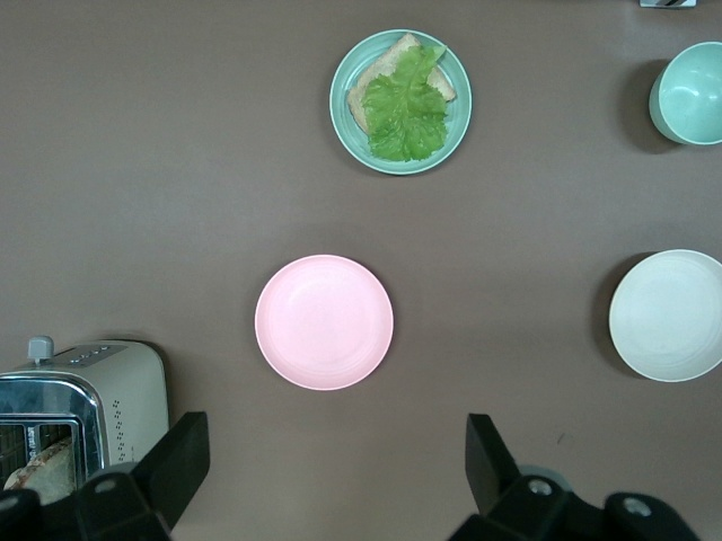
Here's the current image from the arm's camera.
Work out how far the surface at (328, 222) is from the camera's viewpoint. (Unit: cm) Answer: Around 64.7 cm.
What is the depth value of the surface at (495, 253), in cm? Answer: Around 65.4 cm.
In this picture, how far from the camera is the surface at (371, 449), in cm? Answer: Around 67.2 cm.
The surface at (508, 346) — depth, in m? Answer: Around 0.664 m.
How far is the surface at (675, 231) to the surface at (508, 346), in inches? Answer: Around 12.1 in.
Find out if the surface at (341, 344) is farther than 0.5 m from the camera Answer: Yes.
